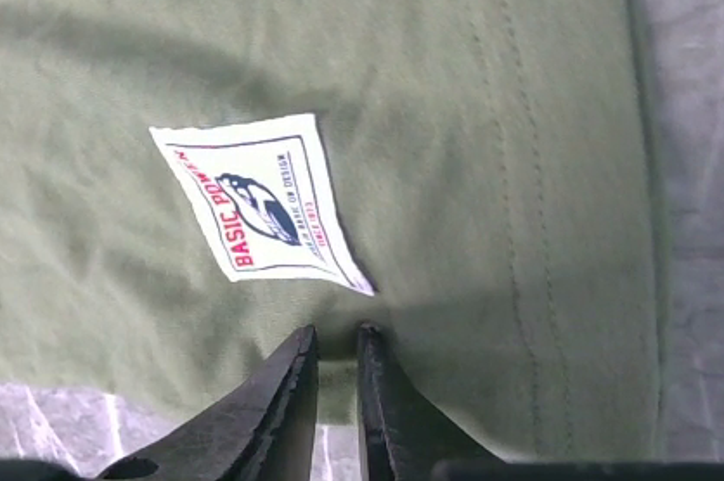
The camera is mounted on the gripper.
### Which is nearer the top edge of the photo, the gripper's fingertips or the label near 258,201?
The label near 258,201 is nearer the top of the photo than the gripper's fingertips.

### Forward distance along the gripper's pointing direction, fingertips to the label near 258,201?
1.9 centimetres more.

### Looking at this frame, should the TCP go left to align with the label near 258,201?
yes

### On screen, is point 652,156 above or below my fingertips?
In the picture, point 652,156 is above the fingertips.

